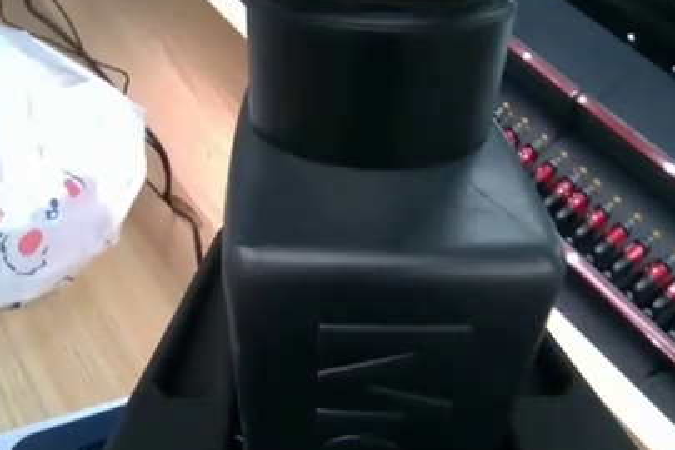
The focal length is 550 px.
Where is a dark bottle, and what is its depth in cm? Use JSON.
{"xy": [604, 252], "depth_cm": 184.4}
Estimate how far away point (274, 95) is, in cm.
6.5
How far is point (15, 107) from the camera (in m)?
0.351
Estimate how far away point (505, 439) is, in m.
0.076
